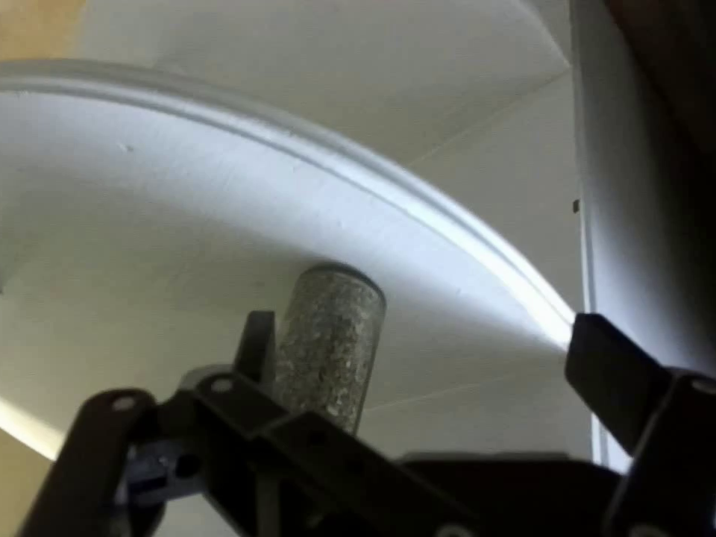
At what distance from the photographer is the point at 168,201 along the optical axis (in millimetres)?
240

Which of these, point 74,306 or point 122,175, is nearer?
point 122,175

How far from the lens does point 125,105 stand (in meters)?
0.207

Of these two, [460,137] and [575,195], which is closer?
[575,195]

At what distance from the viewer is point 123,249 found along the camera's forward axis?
0.897ft

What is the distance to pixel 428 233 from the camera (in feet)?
0.723

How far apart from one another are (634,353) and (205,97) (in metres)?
0.167

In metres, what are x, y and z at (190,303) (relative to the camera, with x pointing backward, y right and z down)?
(-0.294, -0.092, 0.019)

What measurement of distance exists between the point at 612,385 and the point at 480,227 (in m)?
0.102

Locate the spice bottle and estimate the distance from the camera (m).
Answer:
(330, 335), 0.218 m

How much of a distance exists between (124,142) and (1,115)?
5.9cm

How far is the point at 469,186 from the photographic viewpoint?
41.6 cm

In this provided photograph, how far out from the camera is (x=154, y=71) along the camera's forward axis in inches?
8.37

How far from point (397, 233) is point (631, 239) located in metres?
0.218

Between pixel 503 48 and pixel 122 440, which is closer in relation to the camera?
pixel 122 440

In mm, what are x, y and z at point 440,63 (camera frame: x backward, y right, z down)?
(-449, 66, -166)

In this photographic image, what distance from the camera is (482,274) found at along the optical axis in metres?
0.231

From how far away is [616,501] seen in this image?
0.077 meters
